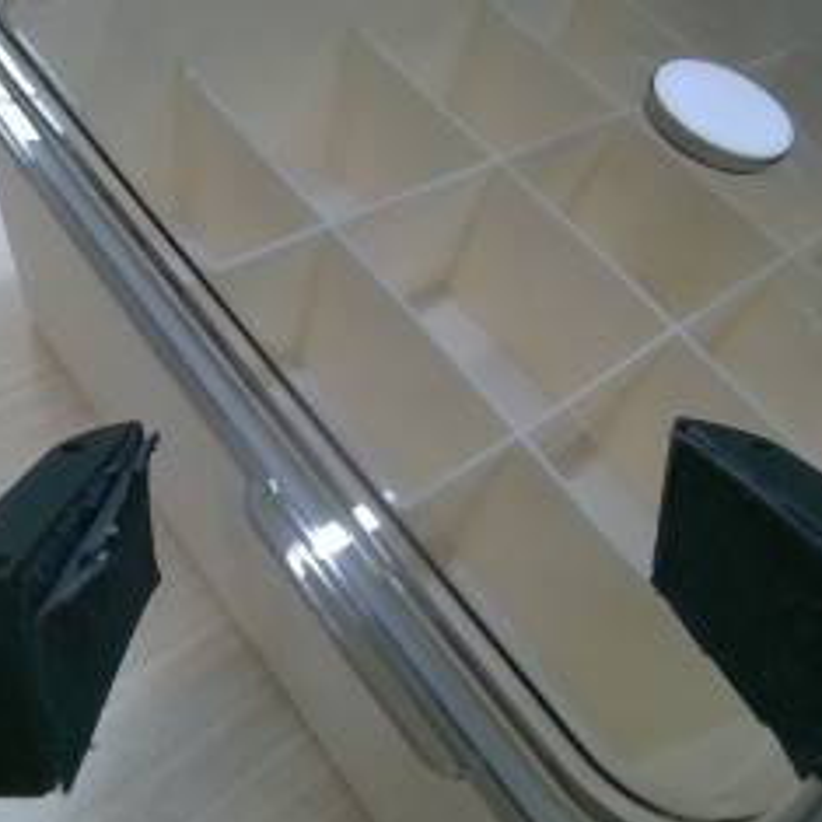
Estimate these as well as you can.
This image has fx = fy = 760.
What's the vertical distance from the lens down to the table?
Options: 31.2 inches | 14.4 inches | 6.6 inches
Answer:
6.6 inches
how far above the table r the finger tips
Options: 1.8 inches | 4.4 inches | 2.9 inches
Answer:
2.9 inches
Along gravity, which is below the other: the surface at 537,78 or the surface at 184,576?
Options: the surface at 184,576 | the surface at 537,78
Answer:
the surface at 184,576
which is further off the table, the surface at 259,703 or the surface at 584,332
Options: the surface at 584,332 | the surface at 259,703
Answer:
the surface at 584,332
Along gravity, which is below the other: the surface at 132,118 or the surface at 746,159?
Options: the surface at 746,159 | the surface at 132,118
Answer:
the surface at 132,118
